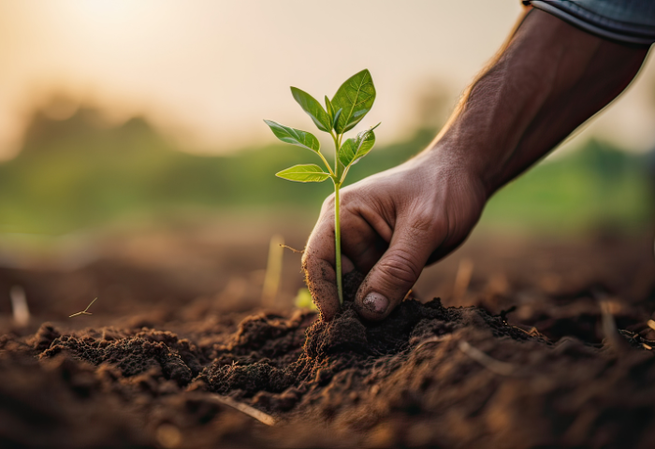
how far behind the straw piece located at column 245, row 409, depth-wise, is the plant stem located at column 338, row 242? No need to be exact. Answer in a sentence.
Depth difference is 75mm.
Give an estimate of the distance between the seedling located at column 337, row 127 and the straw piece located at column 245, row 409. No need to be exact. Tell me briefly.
Approximately 188mm.
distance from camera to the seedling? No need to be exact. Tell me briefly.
333mm, roughly.
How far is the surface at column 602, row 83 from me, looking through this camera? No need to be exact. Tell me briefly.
Somewhere near 390mm.
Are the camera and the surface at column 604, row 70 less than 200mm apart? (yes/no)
No.
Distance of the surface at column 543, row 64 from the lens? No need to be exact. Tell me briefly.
About 373mm.
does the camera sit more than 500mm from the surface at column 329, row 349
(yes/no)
No.
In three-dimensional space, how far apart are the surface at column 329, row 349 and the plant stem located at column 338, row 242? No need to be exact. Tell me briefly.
Straight line: 73mm.
